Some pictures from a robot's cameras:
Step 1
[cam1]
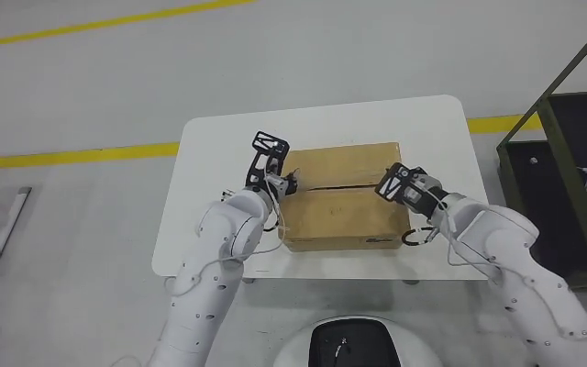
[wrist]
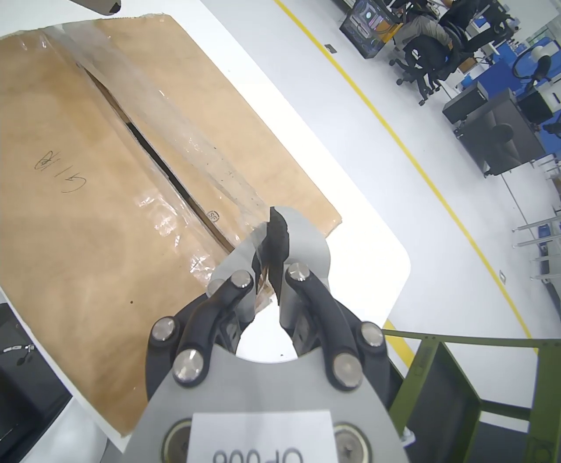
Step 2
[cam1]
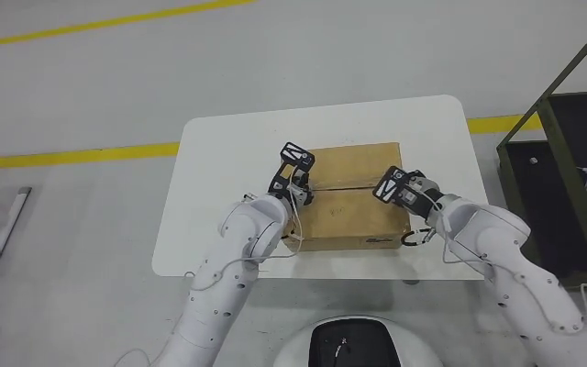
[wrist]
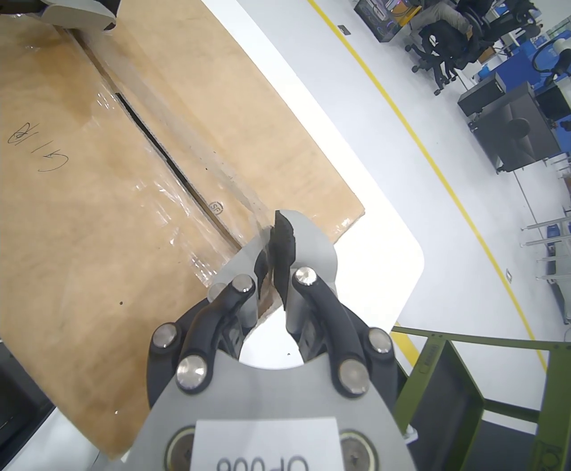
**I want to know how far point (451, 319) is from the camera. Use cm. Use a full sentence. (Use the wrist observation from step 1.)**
Point (451, 319) has a depth from the camera of 146.0 cm.

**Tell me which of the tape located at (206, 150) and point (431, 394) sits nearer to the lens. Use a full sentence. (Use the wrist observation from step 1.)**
In the comparison between the tape located at (206, 150) and point (431, 394), the closer to the camera is the tape located at (206, 150).

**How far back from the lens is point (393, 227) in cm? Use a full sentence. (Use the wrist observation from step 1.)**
From where the picture was taken, point (393, 227) is about 147.8 cm away.

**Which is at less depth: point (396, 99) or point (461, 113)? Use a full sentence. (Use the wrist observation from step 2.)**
In the comparison between point (396, 99) and point (461, 113), the closer to the camera is point (396, 99).

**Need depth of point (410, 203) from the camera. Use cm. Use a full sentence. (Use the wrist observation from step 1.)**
Point (410, 203) sits 166.3 cm from the camera.

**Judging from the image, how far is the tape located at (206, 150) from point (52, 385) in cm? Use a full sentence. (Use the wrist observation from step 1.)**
The vector from the tape located at (206, 150) to point (52, 385) has a length of 68.1 cm.

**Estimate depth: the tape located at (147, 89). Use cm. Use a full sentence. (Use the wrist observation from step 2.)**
The estimated depth of the tape located at (147, 89) from the camera is 15.1 cm.

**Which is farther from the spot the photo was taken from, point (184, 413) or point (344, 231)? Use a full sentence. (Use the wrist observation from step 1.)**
Between point (184, 413) and point (344, 231), the one lying at greater depth is point (344, 231).

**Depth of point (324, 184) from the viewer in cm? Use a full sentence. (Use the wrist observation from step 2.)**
The range from the camera to point (324, 184) is 19.3 cm.

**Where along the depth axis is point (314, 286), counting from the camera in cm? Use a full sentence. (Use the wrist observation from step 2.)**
Seen from the camera, point (314, 286) lies at a depth of 8.3 cm.

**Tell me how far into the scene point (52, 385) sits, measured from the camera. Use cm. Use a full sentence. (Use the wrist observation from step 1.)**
Point (52, 385) appears at a camera distance of 44.3 cm.

